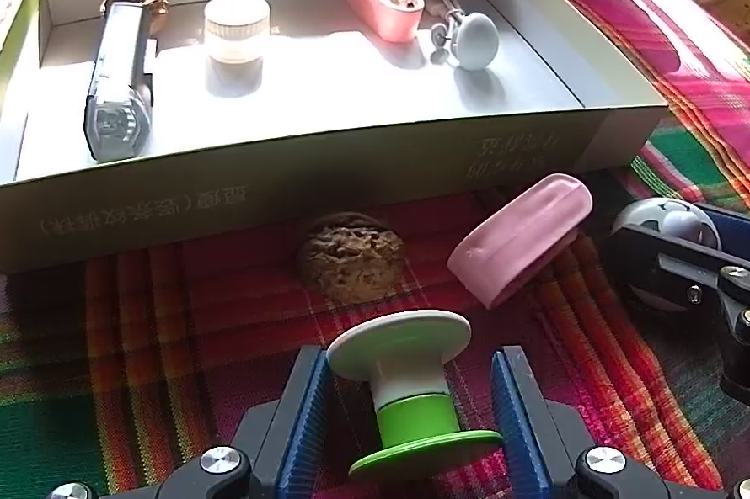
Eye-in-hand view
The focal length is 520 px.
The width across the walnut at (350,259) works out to 0.026 metres.
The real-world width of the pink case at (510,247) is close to 0.020 metres.
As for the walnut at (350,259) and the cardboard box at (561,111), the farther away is the cardboard box.
